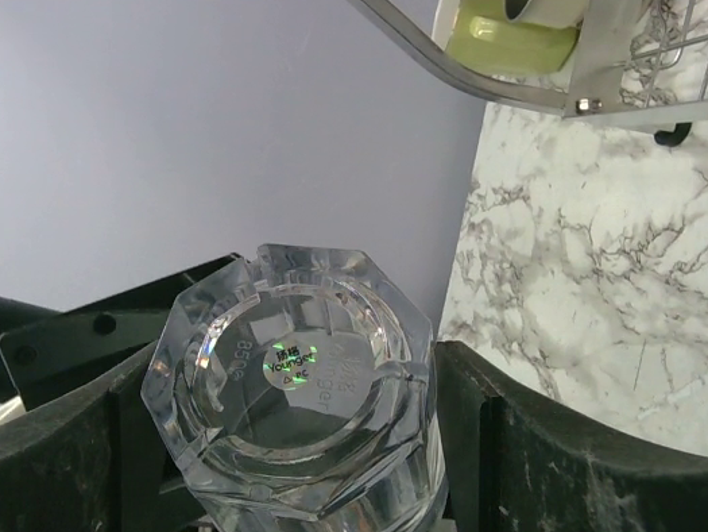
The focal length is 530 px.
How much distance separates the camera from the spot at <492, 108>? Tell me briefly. Around 25.6 in.
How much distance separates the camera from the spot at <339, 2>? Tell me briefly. Around 26.5 in.
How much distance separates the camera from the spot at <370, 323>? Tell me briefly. Around 5.2 in.
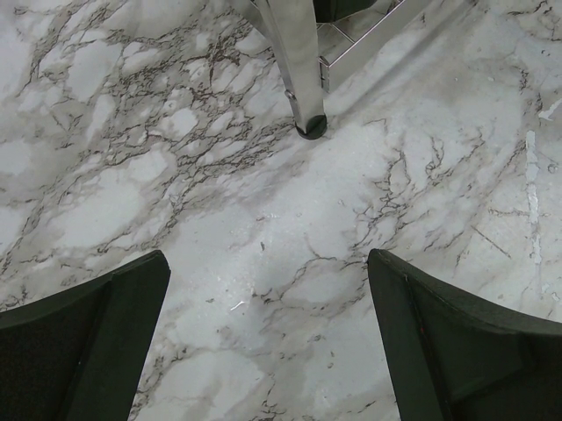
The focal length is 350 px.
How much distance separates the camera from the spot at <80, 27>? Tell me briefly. Around 11.6 in.
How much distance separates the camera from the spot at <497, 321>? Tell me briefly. Around 2.8 in.
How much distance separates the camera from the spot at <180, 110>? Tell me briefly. Around 10.7 in.
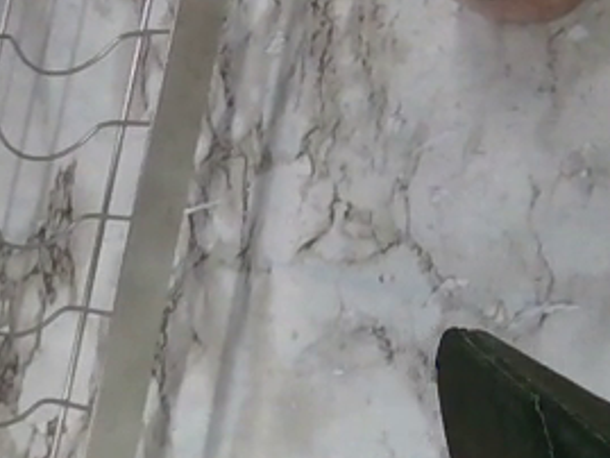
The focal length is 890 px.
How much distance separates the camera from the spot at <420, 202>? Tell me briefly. Around 13.6 in.
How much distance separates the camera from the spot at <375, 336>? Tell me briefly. Around 13.5 in.
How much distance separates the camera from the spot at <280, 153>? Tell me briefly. Around 14.8 in.
